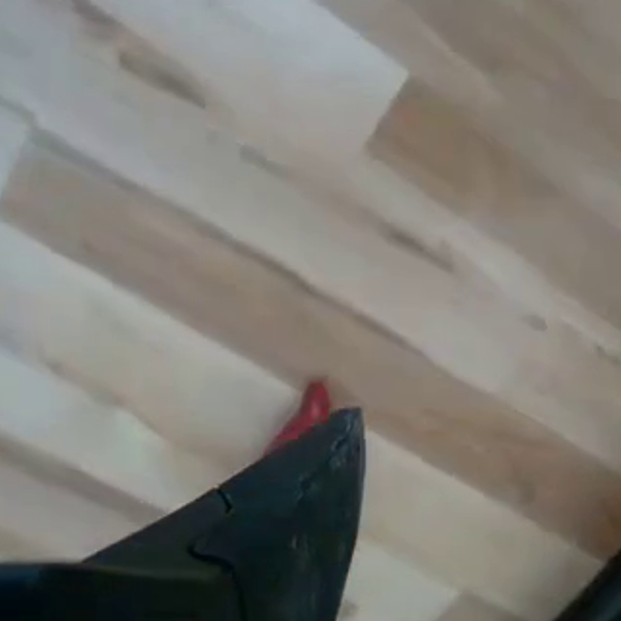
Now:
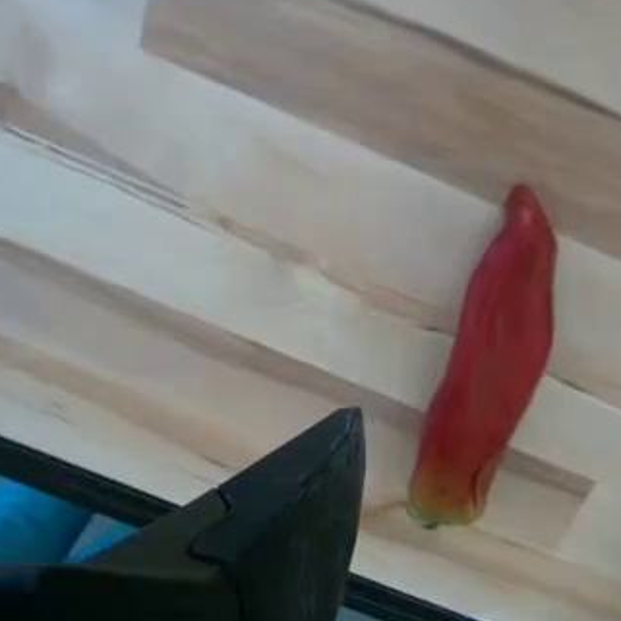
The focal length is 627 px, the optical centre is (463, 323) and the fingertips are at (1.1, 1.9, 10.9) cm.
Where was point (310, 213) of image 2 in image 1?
[136, 371]
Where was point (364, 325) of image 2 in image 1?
[172, 463]
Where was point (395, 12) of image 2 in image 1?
[237, 238]
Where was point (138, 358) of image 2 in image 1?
out of view
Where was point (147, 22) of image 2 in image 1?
[4, 197]
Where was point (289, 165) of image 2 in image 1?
[122, 331]
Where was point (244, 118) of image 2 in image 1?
[86, 288]
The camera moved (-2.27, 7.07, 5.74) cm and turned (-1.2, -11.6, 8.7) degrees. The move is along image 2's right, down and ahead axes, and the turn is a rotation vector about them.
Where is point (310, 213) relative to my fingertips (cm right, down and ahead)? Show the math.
In image 1: (136, 371)
Lens distortion: small
Corrected for the turn = (136, 371) rotated by (1.2, 11.6, -8.7) degrees = (293, 391)
Parallax in y = 391 - 213 = 178 px
Pixels from centre = 391 - 323 = 68 px
Depth = (focal length * move down - pixels from centre * move ahead) / parallax = (627 * 7.07 - 68 * 5.74) / 178 = (4432.89 - 390.32) / 178 = 4042.57 / 178 = 22.7 cm
Right of the camera = (x - centre x) * depth / focal length = (310 - 463) * 22.7 / 627 = -5.5 cm
Down from the camera = (y - centre y) * depth / focal length = (213 - 323) * 22.7 / 627 = -4.0 cm
From the fingertips = (right, down, depth) - fingertips = (-5.5, -4.0, 22.7) - (1.1, 1.9, 10.9) = (-6.6, -5.9, 11.8) cm
Between the fingers? no
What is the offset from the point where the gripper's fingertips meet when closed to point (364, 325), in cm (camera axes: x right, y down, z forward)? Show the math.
In image 1: (172, 463)
Lens distortion: small
Corrected for the turn = (172, 463) rotated by (1.2, 11.6, -8.7) degrees = (337, 471)
Parallax in y = 471 - 325 = 146 px
Pixels from centre = 471 - 323 = 148 px
Depth = (focal length * move down - pixels from centre * move ahead) / parallax = (627 * 7.07 - 148 * 5.74) / 146 = (4432.89 - 849.52) / 146 = 3583.37 / 146 = 24.5 cm
Right of the camera = (x - centre x) * depth / focal length = (364 - 463) * 24.5 / 627 = -3.9 cm
Down from the camera = (y - centre y) * depth / focal length = (325 - 323) * 24.5 / 627 = 0.1 cm
From the fingertips = (right, down, depth) - fingertips = (-3.9, 0.1, 24.5) - (1.1, 1.9, 10.9) = (-5.0, -1.8, 13.6) cm
Between the fingers? no
